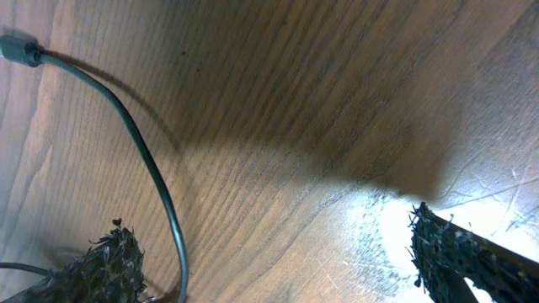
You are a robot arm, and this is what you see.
Input: vertical distance from gripper axis to the small plug @ column 19, row 50 (tool frame) in mm? Count up as positive.
Output: 58
Input: how much further forward from the fingertips to the small plug @ column 19, row 50
Answer in mm.
Output: 103
Input: If the gripper were to line up with the small plug @ column 19, row 50, would it shift left or right?
Output: left
